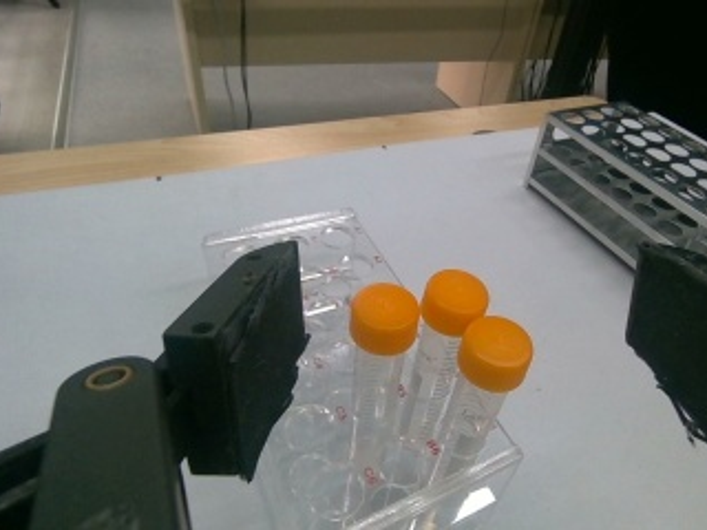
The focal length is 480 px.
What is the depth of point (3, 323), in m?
0.26
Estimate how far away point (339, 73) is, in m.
2.34
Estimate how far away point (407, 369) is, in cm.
19.1
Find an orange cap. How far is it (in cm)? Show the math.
Pixel: (493, 358)
Endpoints: (484, 387), (507, 318)
Size in the image = sqrt((507 - 484)^2 + (387 - 318)^2) = 73 px
Physical size: about 2.2 cm
Distance from the camera = focal length * physical size / size in the image = 480 * 2.2 / 73 = 14.5 cm
